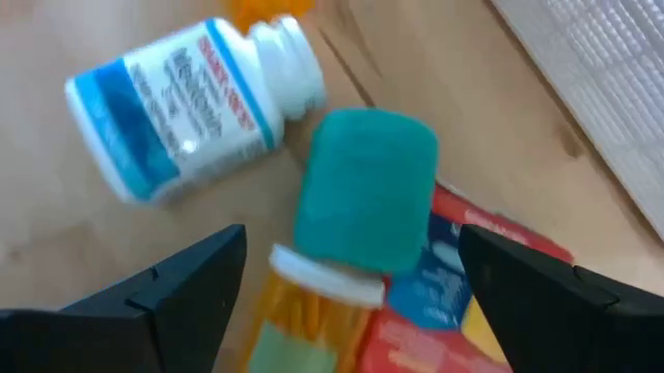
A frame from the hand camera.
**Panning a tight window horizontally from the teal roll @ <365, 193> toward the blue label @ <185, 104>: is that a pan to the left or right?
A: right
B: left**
B

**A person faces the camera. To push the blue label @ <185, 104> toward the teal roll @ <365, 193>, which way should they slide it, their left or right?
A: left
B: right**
A

